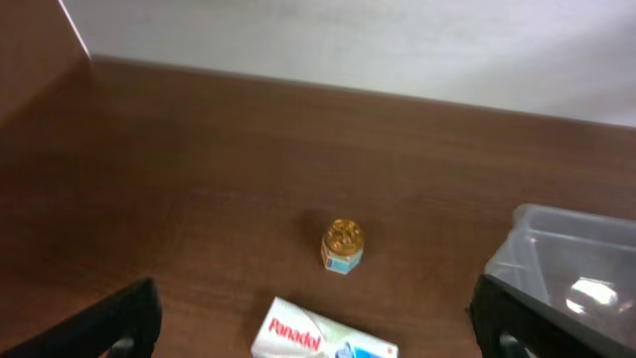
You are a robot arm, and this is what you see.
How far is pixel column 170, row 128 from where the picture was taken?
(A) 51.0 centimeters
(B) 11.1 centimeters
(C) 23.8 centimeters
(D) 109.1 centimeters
A
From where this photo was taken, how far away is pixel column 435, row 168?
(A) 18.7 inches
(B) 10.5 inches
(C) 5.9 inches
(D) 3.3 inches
A
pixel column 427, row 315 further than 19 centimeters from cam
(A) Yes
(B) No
A
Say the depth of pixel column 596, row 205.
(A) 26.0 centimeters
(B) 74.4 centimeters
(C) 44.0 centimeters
C
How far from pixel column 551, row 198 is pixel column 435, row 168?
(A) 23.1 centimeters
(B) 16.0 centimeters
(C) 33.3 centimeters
B
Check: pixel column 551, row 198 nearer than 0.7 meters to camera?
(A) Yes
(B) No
A
